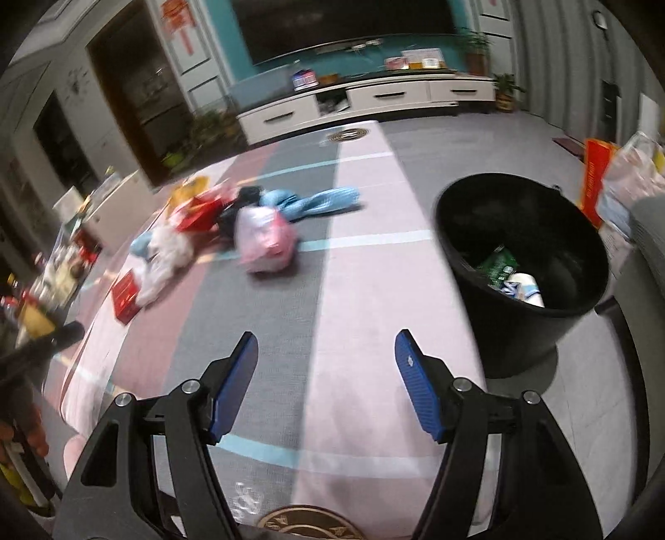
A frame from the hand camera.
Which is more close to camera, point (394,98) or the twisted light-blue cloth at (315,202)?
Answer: The twisted light-blue cloth at (315,202) is closest.
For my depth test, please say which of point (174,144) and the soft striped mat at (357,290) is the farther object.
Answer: Point (174,144) sits farther back.
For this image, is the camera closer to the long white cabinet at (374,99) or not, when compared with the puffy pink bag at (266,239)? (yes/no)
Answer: no
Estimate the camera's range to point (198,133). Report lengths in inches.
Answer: Maybe 67.8 inches.
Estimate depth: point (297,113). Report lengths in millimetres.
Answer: Roughly 1621 millimetres.
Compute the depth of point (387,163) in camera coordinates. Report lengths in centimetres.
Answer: Close to 36.7 centimetres.
